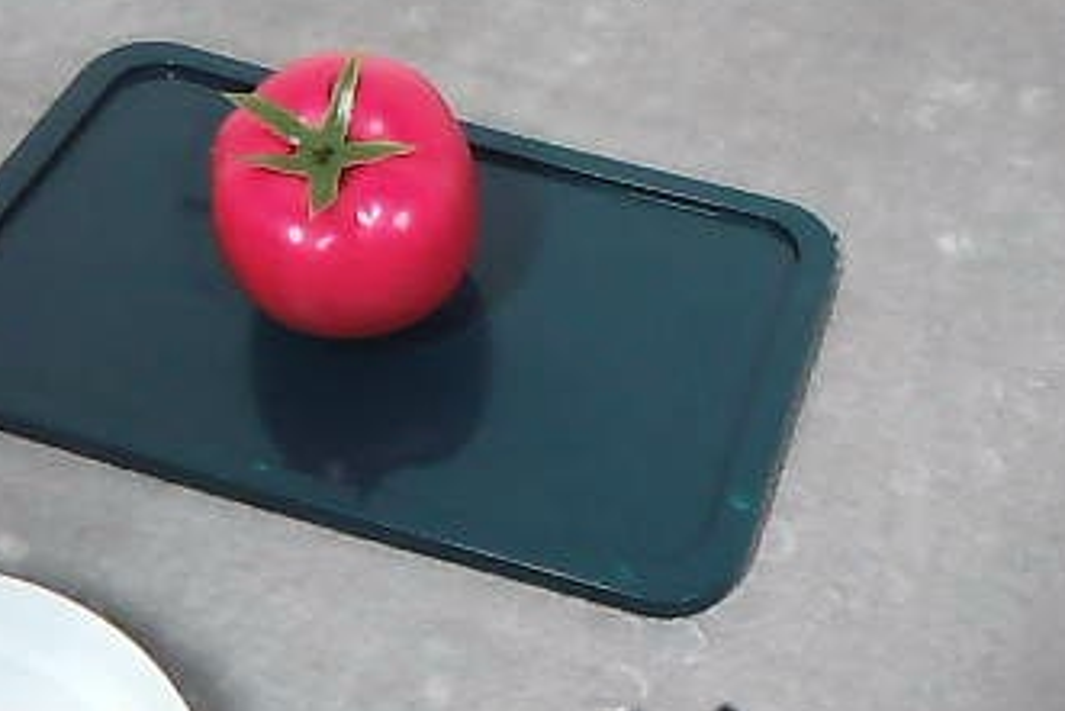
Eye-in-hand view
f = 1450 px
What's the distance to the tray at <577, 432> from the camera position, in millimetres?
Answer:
433 mm
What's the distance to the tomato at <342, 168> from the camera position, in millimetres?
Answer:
404 mm
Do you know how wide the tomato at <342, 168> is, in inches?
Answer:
2.9 in
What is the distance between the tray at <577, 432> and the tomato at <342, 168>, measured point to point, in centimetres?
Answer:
10.2 cm
